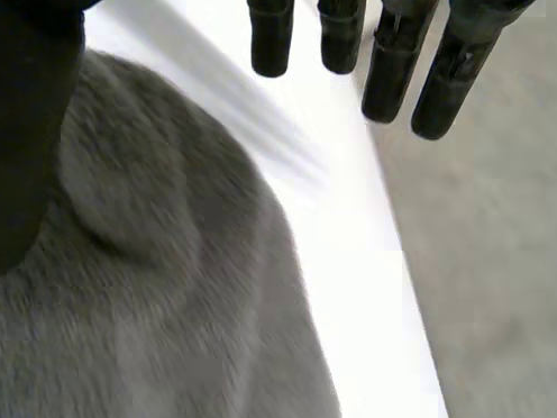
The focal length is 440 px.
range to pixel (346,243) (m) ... 0.512
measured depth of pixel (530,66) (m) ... 0.675
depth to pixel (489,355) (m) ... 0.580
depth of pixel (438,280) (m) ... 0.649
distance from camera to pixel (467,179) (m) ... 0.675
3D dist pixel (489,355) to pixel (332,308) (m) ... 0.288
